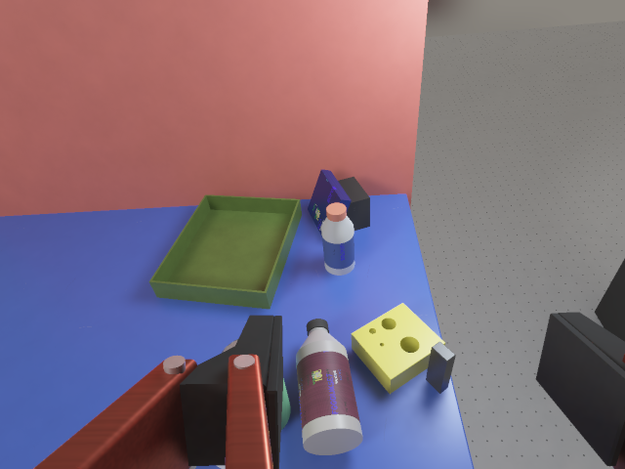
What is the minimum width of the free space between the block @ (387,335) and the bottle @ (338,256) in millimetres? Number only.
119
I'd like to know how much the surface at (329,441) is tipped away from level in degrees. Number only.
90
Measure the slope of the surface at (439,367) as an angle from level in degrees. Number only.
90
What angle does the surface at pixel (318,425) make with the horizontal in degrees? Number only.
23
